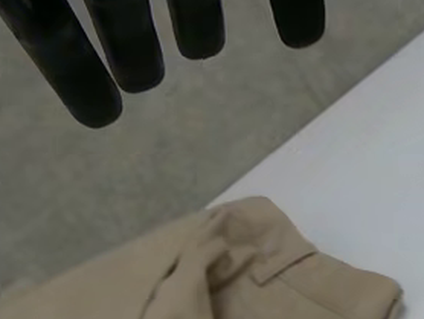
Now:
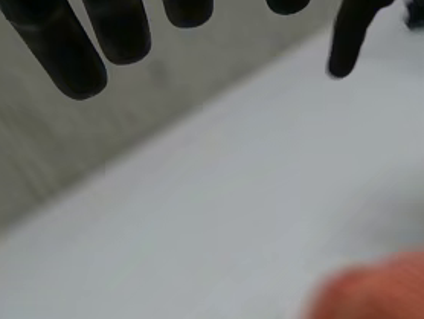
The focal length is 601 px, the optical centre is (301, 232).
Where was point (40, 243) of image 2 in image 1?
[345, 137]
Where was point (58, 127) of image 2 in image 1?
[335, 32]
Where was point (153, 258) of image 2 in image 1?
out of view
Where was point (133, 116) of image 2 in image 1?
[399, 17]
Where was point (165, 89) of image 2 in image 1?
out of view
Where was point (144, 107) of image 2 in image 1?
[409, 7]
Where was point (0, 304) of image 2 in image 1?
[336, 187]
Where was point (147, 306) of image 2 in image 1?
out of view
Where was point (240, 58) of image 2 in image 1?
out of view
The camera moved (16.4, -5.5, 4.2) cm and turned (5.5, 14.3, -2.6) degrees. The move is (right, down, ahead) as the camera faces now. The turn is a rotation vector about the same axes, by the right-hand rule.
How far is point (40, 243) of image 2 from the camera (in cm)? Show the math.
Match in image 1: (345, 137)
Lens distortion: small
With the camera's turn undone = (345, 137) rotated by (-5.5, -14.3, 2.6) degrees = (197, 194)
Shift in x = 197 - 40 = 157 px
Pixels from centre = 197 - 301 = -104 px
Depth = (focal length · move right - pixels from centre · move ahead) / shift = (601 · 16.4 - (-104) · 4.2) / 157 = (9856.4 - (-436.8)) / 157 = 10293.2 / 157 = 65.6 cm
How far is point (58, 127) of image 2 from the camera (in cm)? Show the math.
Match in image 1: (335, 32)
Lens distortion: small
With the camera's turn undone = (335, 32) rotated by (-5.5, -14.3, 2.6) degrees = (192, 90)
Shift in x = 192 - 58 = 134 px
Pixels from centre = 192 - 301 = -109 px
Depth = (focal length · move right - pixels from centre · move ahead) / shift = (601 · 16.4 - (-109) · 4.2) / 134 = (9856.4 - (-457.8)) / 134 = 10314.2 / 134 = 77.0 cm
